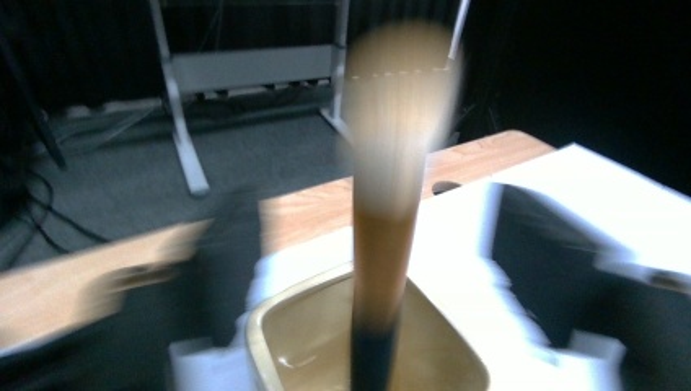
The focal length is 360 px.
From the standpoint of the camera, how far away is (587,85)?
1028mm

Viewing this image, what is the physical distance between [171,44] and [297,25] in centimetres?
64.0

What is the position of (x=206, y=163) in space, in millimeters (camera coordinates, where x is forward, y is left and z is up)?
(1516, 599, 138)

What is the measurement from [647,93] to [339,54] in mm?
1119

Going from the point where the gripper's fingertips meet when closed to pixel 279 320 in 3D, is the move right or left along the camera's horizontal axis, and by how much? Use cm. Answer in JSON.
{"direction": "left", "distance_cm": 3.9}

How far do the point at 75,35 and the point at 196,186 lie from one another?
99.2 cm

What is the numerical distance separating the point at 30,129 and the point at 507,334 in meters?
1.87

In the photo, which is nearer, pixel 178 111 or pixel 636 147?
pixel 636 147

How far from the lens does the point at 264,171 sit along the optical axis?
150.1 centimetres

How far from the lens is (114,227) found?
3.898ft

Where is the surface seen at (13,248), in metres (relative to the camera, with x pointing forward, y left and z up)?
(1.084, 1.023, -0.162)

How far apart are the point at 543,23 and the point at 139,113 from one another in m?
1.84

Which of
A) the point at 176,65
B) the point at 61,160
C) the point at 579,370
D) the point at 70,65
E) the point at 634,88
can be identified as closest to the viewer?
the point at 579,370

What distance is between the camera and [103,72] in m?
1.73

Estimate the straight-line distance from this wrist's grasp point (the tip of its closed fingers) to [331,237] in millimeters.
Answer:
232

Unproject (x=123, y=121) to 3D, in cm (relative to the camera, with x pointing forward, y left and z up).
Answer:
(173.4, 109.9, 36.8)

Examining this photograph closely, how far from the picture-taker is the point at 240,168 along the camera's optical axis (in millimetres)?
1508

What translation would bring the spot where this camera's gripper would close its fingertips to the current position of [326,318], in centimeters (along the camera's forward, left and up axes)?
(6.7, 1.9, -5.5)

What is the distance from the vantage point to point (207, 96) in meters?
2.01

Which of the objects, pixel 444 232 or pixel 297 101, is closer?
pixel 444 232

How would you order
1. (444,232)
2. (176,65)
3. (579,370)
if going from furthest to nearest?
(176,65) → (444,232) → (579,370)

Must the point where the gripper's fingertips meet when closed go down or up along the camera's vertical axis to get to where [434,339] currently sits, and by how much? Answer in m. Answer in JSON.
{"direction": "down", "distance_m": 0.059}

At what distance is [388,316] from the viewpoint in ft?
0.34

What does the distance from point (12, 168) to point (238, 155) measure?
77.5cm

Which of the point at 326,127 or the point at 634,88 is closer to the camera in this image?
the point at 634,88

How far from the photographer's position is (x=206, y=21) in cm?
167.6

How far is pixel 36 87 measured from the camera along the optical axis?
1636 millimetres
